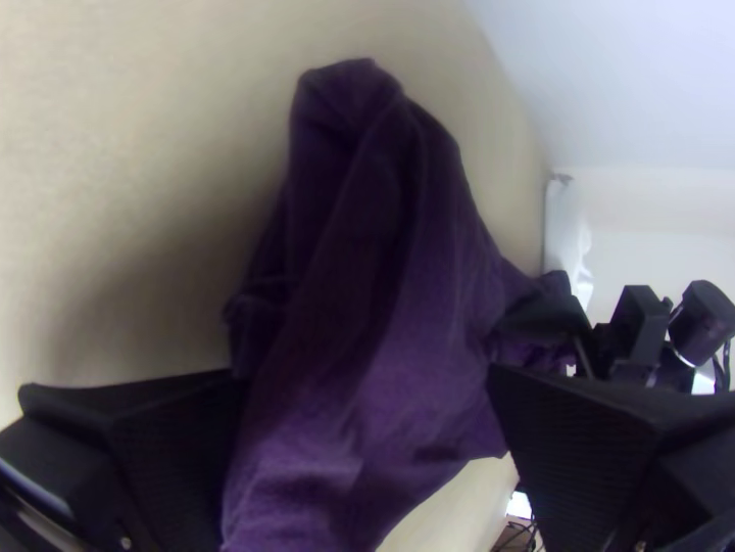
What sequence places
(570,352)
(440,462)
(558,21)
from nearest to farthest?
(440,462) < (570,352) < (558,21)

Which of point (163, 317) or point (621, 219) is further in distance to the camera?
point (621, 219)

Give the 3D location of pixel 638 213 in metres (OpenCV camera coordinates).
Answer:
(1.255, -0.302, 1.264)

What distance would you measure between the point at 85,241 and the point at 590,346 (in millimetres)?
320

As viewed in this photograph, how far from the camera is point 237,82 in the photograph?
0.101m

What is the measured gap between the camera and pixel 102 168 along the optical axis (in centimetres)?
7.0

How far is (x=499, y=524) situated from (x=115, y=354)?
69.4cm

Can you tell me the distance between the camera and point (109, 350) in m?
0.074

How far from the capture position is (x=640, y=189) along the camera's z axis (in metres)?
1.021

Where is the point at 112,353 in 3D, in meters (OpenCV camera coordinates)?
(-0.069, 0.020, 0.075)

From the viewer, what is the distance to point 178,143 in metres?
0.088

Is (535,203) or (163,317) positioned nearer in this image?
(163,317)

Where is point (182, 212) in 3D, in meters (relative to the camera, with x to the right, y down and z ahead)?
(-0.054, -0.019, 0.091)

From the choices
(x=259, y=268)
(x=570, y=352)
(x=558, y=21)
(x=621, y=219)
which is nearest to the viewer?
(x=259, y=268)

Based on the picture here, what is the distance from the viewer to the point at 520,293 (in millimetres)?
318

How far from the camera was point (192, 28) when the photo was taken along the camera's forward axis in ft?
0.271

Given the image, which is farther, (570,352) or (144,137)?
(570,352)

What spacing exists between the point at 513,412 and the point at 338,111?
115mm

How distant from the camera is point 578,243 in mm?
560

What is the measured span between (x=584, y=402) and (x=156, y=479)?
0.085 metres

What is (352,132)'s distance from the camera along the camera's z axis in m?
0.119

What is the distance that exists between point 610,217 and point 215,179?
5.990 feet

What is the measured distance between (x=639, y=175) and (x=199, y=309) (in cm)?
133.2
